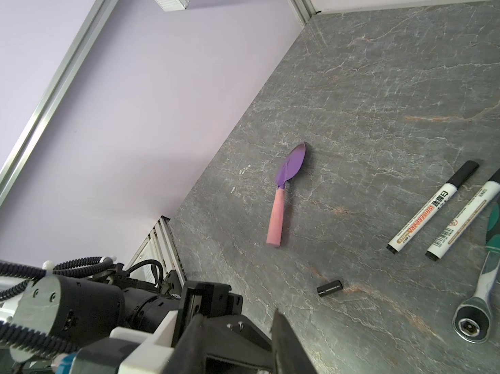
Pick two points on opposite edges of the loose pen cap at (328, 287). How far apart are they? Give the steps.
Actual size ≈ 3.6 cm
Edge pixels: (317, 292), (342, 283)
Apparent size = sqrt((342 - 317)^2 + (292 - 283)^2) = 27 px
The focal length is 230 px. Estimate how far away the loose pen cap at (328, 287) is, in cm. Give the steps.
Depth = focal length * actual size / apparent size = 230 * 3.6 / 27 = 30.7 cm
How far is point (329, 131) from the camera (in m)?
0.440
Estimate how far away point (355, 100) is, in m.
0.426
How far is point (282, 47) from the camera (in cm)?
65.0
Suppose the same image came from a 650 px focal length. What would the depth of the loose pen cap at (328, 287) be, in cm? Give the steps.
Depth = focal length * actual size / apparent size = 650 * 3.6 / 27 = 86.7 cm
